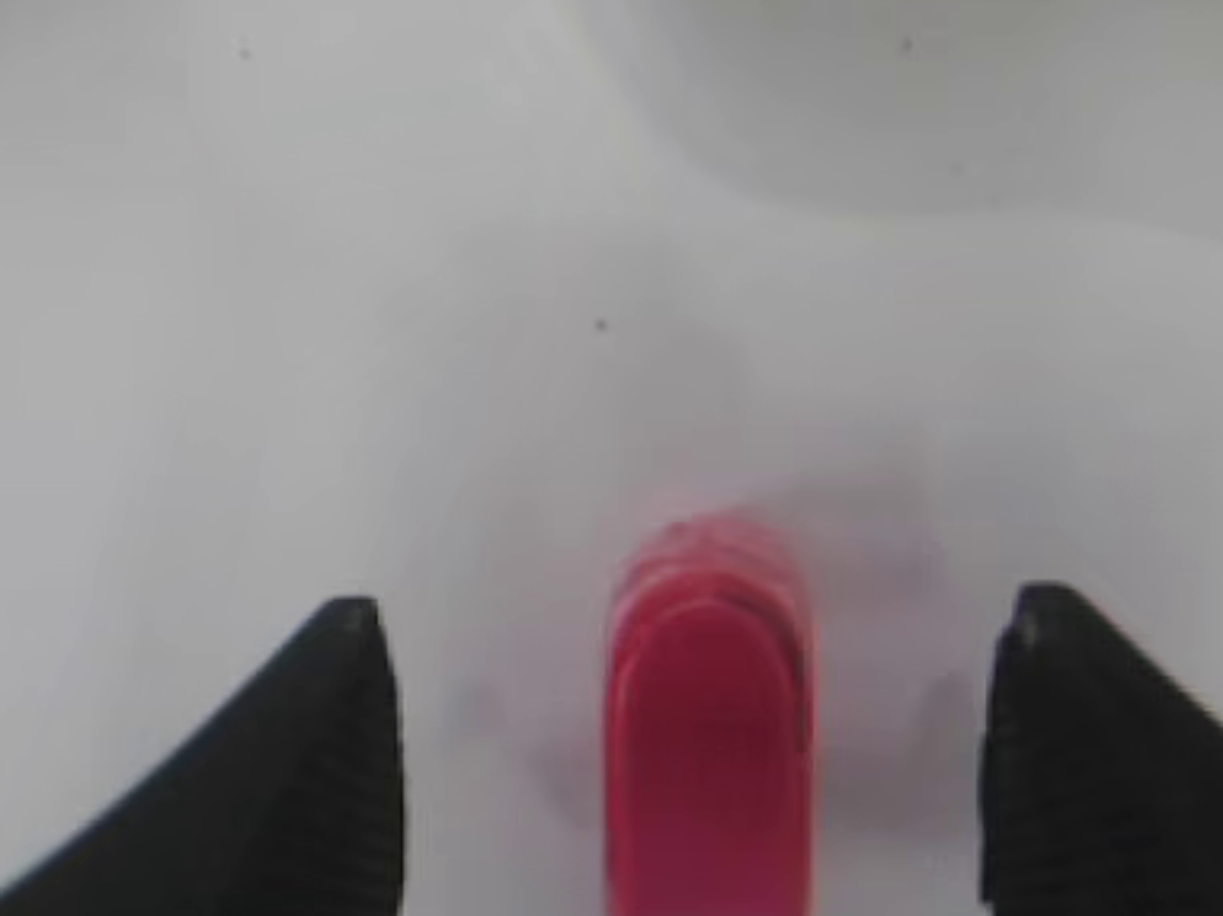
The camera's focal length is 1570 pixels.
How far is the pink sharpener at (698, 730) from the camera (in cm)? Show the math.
Actual size ≈ 1.9 cm
Edges: (603, 730), (814, 730)
Size in the image = 814 - 603 = 211 px
Depth = focal length · actual size / size in the image = 1570 · 1.9 / 211 = 14.1 cm
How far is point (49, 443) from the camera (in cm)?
17.6
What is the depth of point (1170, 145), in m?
0.173
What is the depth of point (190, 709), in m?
0.174
